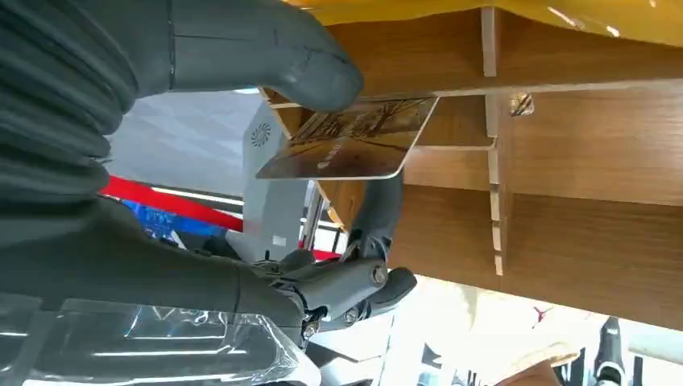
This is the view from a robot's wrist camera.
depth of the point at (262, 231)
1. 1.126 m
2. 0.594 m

1

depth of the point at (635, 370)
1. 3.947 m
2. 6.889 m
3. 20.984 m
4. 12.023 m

1

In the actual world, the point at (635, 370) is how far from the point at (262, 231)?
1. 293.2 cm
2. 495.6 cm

2

